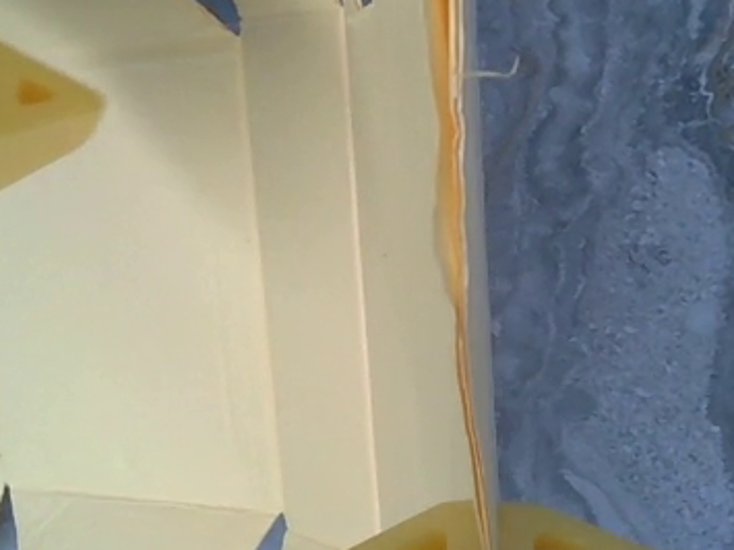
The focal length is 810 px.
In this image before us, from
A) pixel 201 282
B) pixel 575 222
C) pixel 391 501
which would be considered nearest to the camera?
pixel 391 501

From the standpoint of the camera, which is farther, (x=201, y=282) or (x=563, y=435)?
(x=563, y=435)

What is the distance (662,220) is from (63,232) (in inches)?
7.91

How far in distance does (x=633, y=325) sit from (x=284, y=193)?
0.457 feet

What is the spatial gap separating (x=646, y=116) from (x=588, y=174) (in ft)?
0.105

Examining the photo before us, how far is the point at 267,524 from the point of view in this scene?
0.245 metres

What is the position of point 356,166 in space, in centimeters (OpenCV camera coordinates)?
(-0.2, -2.8, 20.8)

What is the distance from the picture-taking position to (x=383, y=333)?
0.699 feet

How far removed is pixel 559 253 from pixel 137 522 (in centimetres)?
16.4

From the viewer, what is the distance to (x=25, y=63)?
0.446 feet

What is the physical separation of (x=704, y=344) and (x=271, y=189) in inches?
6.52

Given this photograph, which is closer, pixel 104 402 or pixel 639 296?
pixel 104 402

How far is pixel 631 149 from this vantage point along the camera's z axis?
0.290m

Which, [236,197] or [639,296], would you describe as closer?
[236,197]

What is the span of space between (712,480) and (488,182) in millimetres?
134

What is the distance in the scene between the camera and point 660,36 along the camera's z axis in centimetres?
29.3

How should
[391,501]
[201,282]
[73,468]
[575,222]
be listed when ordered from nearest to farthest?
[391,501] < [201,282] < [73,468] < [575,222]

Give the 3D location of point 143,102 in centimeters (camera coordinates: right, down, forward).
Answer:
(-6.2, -4.9, 23.5)

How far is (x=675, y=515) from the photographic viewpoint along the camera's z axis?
277 millimetres

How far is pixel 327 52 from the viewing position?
20.2 cm

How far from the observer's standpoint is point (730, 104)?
0.289 metres

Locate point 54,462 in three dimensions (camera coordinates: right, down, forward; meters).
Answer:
(-0.095, 0.058, 0.268)

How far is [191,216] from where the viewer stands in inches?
9.35
